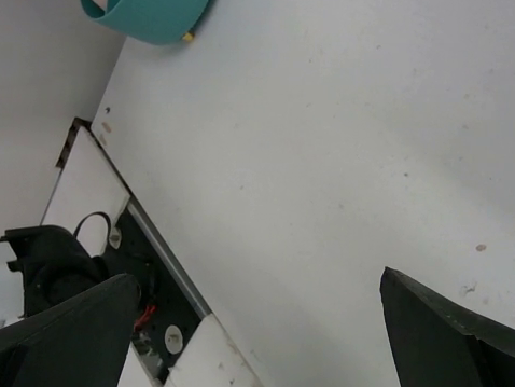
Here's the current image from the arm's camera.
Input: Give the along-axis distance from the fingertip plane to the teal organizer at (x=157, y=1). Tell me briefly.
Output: 0.347 meters along the approach axis.
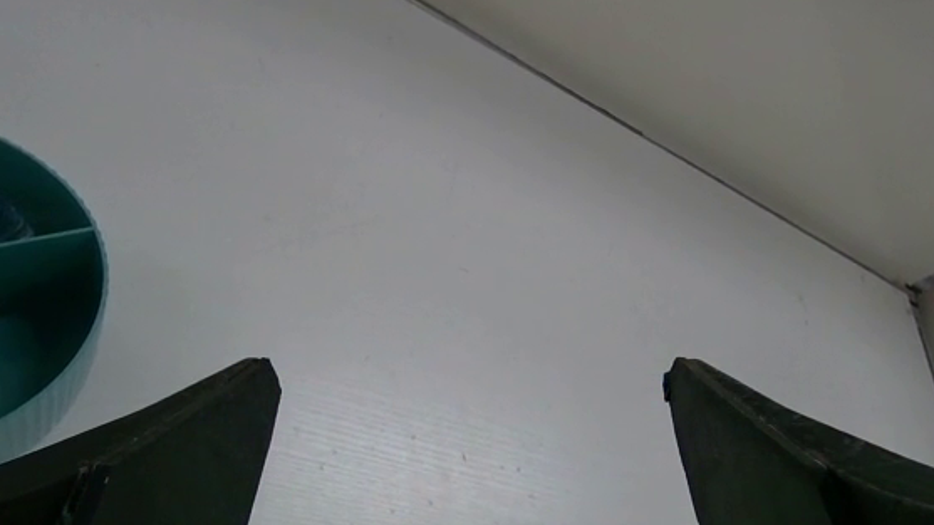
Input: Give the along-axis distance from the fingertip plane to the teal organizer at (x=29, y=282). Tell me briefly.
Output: 0.110 meters along the approach axis.
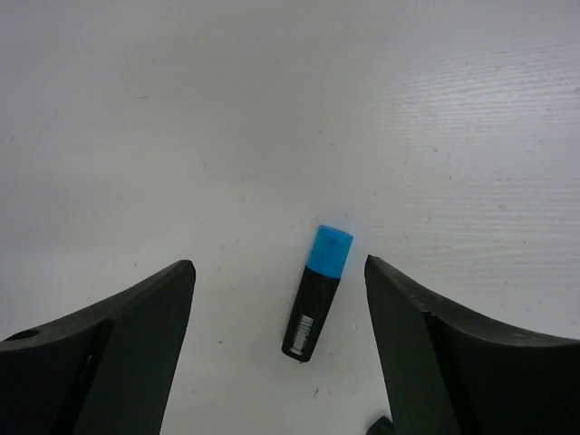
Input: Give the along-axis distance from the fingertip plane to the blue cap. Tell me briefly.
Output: 0.069 meters along the approach axis.
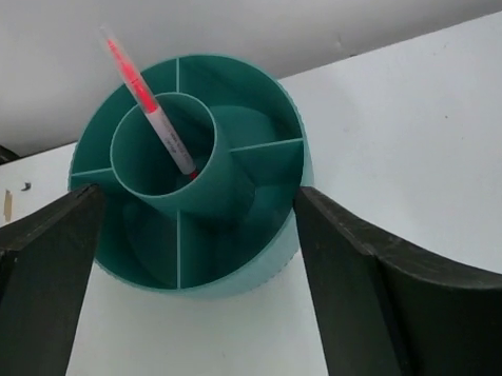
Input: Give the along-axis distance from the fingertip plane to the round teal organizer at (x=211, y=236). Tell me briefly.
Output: 0.036 meters along the approach axis.
